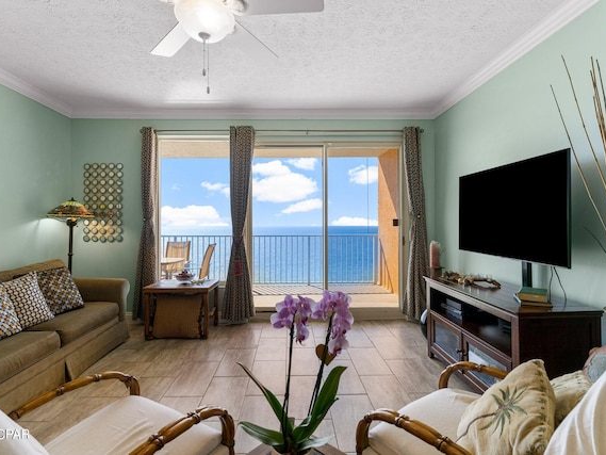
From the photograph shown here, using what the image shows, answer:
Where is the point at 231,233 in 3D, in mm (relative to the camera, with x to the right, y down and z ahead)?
(-929, 83, 4351)

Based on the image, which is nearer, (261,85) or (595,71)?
(595,71)

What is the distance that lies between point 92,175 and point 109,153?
35 cm

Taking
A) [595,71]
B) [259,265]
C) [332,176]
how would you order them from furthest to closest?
[259,265]
[332,176]
[595,71]

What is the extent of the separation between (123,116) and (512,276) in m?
4.71

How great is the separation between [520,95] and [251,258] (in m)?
3.35

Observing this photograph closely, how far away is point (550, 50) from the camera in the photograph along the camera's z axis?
2.49m

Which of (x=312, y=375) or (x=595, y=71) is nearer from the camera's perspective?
(x=595, y=71)

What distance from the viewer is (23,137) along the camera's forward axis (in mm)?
3482

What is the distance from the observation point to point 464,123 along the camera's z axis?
371 centimetres

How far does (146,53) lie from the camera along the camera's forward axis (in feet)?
9.48

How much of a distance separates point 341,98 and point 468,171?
5.35 ft

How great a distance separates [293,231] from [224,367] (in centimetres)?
345

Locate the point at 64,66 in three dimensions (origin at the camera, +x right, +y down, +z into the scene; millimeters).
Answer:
(-2225, -1498, 3084)

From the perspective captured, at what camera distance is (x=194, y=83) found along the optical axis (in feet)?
11.6

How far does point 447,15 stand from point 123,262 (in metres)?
4.34

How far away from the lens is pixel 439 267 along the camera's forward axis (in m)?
3.39

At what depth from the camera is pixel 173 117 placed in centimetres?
435

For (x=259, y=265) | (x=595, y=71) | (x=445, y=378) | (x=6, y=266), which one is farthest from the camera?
(x=259, y=265)

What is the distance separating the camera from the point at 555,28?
2.42 m

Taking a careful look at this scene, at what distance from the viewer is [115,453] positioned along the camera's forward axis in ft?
4.11

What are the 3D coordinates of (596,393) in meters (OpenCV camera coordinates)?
(0.68, 0.39, 0.80)

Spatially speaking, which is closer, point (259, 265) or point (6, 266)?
point (6, 266)
